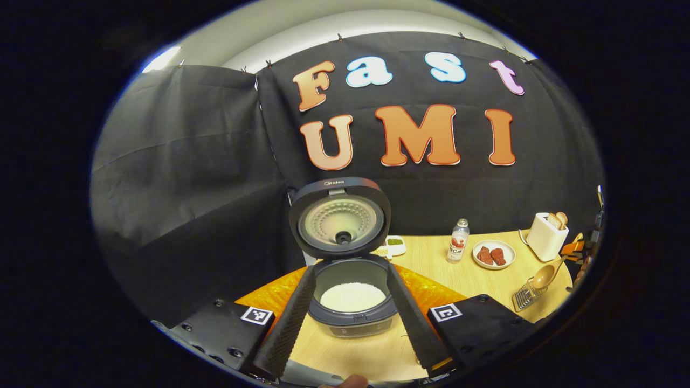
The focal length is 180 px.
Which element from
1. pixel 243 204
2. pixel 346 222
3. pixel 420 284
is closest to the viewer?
pixel 420 284

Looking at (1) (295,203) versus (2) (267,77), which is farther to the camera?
(2) (267,77)

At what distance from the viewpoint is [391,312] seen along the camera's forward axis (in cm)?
24.4

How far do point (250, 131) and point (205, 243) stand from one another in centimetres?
71.2

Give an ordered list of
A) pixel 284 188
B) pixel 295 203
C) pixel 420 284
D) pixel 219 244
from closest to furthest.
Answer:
pixel 420 284
pixel 295 203
pixel 219 244
pixel 284 188

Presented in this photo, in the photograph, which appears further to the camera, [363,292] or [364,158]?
[364,158]

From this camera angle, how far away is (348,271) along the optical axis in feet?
1.40

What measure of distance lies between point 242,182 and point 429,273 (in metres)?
0.94

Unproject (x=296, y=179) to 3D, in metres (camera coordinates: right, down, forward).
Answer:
(-0.310, -0.123, 1.048)

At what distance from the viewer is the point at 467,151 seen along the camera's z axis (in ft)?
1.91

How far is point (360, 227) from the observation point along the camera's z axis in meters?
0.40

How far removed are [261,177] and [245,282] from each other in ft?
2.20

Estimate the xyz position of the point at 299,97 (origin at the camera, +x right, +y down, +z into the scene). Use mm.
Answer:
(-255, -622, 784)

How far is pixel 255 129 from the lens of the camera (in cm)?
85.0

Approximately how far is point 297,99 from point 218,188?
67.1 centimetres

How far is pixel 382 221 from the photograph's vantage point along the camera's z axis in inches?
14.68

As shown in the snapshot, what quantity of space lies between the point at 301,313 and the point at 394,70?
907 mm

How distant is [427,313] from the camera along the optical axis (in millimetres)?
64

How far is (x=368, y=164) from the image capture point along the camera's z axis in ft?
2.55

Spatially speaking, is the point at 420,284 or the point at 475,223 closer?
the point at 420,284

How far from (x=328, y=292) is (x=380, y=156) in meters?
0.64

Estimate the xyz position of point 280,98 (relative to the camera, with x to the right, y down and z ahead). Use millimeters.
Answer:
(-401, -677, 835)

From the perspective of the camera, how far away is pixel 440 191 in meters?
0.69
